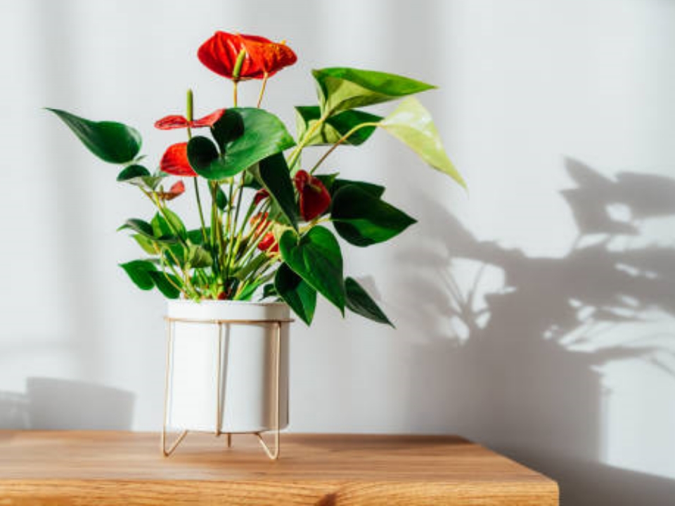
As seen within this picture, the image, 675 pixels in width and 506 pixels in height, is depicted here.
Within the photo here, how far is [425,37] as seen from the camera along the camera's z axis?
4.03ft

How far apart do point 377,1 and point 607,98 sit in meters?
0.42

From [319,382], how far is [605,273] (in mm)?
512

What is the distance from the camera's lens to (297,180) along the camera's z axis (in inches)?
32.9

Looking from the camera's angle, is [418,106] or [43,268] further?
[43,268]

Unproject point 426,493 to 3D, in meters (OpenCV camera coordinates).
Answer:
(0.09, 0.24, 0.74)

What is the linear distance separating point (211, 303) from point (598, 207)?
70 cm

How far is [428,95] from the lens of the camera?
1.22 meters

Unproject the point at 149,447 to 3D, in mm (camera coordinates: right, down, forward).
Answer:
(-248, 257, 983)

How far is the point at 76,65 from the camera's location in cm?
120

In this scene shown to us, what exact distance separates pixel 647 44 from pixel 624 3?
0.08 meters

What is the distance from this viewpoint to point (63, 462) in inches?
33.2

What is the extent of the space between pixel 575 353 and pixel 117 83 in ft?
2.86

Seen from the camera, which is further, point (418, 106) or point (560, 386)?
point (560, 386)

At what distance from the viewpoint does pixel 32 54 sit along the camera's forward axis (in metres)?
1.20

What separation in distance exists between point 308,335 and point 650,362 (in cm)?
58

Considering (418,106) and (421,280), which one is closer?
(418,106)

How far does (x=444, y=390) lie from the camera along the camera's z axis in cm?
120

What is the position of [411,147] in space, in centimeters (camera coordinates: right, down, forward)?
(8, -11, 75)

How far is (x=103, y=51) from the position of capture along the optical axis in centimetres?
120

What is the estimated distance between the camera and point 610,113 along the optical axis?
4.05 ft
